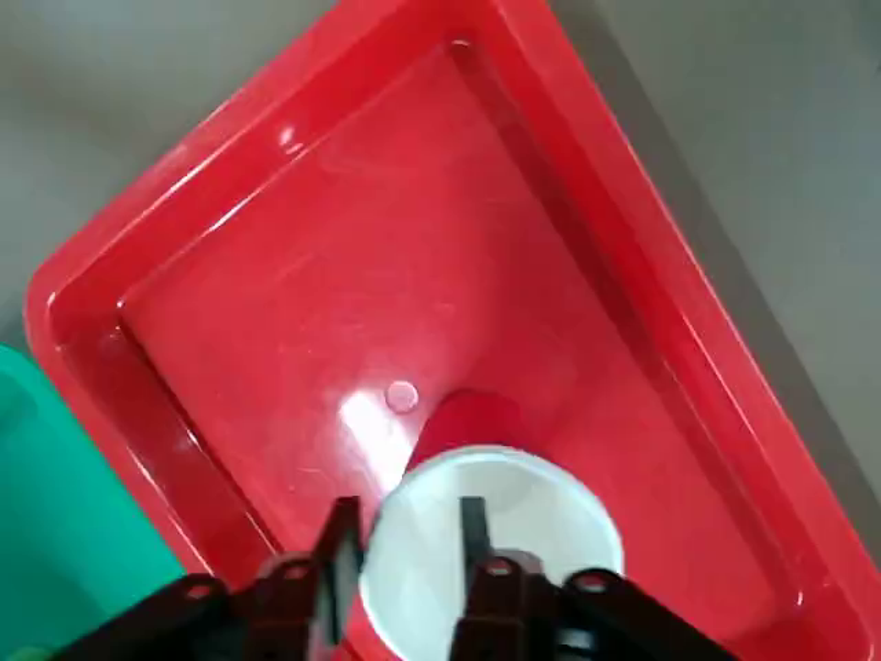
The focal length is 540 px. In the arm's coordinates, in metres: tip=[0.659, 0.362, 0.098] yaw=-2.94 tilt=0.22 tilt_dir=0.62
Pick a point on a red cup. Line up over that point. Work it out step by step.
Red cup: pixel (551, 517)
Going straight down, the gripper lands at: (413, 519)
Offset right in the picture ≈ 0.039 m
Offset up in the picture ≈ 0.012 m
Picture right, in the arm's axes = (cos(yaw), sin(yaw)) = (cos(-2.94), sin(-2.94)) = (-0.980, -0.200)
Picture up, in the arm's axes = (-sin(yaw), cos(yaw)) = (0.200, -0.980)
Move = offset right · picture right + offset up · picture up = 0.039 · (-0.980, -0.200) + 0.012 · (0.200, -0.980) = (-0.036, -0.020) m
Target = tip + move = (0.659, 0.362) + (-0.036, -0.020) = (0.623, 0.342) m
Distance to move = √((-0.036)² + (-0.020)²) = 0.041 m
Lined up to begin with (within 0.02 m)? 0.041 ≥ 0.02, so no
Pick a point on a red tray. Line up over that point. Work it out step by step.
Red tray: pixel (343, 274)
Going straight down, the gripper lands at: (413, 519)
Offset right in the picture ≈ -0.052 m
Offset up in the picture ≈ 0.063 m
Picture right, in the arm's axes = (cos(yaw), sin(yaw)) = (cos(-2.94), sin(-2.94)) = (-0.980, -0.200)
Picture up, in the arm's axes = (-sin(yaw), cos(yaw)) = (0.200, -0.980)
Move = offset right · picture right + offset up · picture up = -0.052 · (-0.980, -0.200) + 0.063 · (0.200, -0.980) = (0.064, -0.051) m
Target = tip + move = (0.659, 0.362) + (0.064, -0.051) = (0.723, 0.311) m
Distance to move = √(0.064² + (-0.051)²) = 0.082 m
Lined up to begin with (within 0.02 m)? 0.082 ≥ 0.02, so no
